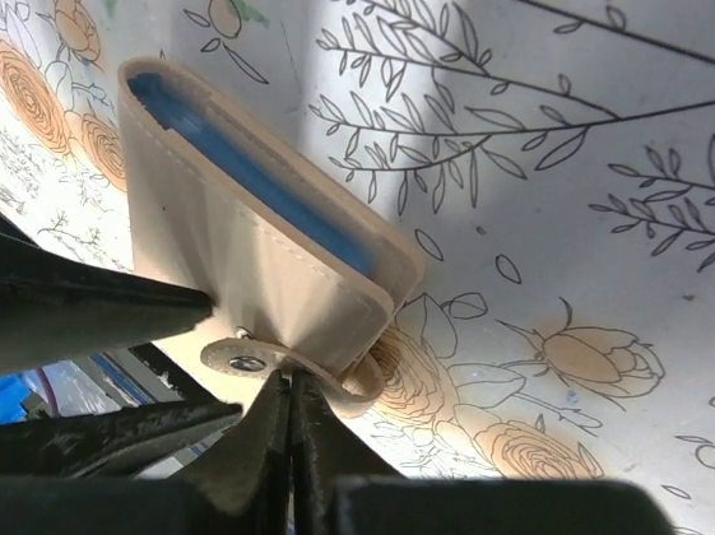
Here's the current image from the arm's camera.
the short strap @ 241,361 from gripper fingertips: 0.6 in
